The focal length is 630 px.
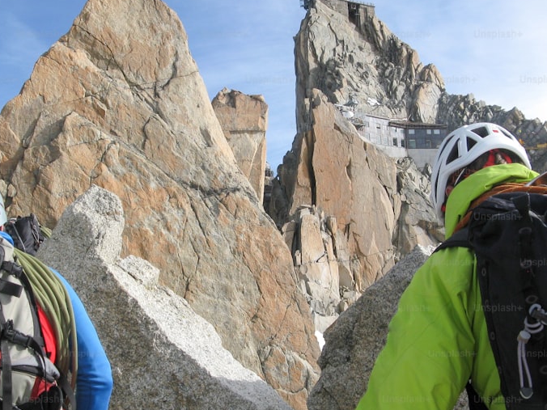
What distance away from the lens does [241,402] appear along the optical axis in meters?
4.57

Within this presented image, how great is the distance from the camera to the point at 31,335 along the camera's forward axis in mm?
2869

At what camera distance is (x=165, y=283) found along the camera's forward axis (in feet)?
42.5

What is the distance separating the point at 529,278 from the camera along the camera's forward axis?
83.2 inches

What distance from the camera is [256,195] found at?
1574 centimetres

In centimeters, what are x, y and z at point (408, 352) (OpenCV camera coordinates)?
(48, 53, 230)

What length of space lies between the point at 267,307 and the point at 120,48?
7025 millimetres

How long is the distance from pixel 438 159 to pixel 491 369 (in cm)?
128

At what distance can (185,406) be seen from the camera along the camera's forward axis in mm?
4559

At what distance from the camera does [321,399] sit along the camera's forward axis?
186 inches

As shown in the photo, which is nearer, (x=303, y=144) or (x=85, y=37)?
(x=85, y=37)

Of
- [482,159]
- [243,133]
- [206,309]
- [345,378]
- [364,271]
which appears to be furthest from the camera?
[364,271]

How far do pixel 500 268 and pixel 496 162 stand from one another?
42.5 inches

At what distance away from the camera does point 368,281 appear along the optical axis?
3953 cm

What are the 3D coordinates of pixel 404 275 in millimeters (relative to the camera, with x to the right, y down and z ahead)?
(955, 513, 4654)

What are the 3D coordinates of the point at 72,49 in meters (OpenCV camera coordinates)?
(-4.58, -3.54, 14.22)

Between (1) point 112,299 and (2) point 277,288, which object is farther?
(2) point 277,288

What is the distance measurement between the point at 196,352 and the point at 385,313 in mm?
1446

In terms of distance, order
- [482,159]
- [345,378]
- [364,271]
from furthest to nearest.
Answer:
1. [364,271]
2. [345,378]
3. [482,159]

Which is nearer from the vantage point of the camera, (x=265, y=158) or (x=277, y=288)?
(x=277, y=288)

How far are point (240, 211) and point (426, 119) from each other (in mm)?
61980

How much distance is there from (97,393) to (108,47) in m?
12.9

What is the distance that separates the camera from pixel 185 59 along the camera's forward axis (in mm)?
15706
